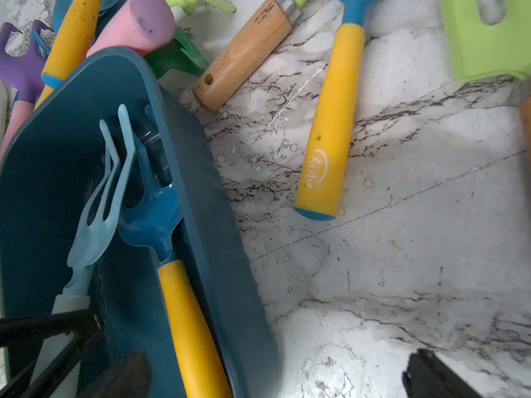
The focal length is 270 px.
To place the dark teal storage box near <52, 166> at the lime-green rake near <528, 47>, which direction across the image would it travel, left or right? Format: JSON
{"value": "right"}
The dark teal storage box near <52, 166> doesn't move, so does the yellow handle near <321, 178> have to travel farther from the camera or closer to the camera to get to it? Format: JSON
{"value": "farther"}
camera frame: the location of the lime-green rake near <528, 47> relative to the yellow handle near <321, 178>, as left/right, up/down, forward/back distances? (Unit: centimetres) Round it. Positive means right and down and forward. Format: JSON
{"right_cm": 10, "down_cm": -6, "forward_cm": -1}
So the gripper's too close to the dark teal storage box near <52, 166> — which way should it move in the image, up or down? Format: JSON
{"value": "down"}
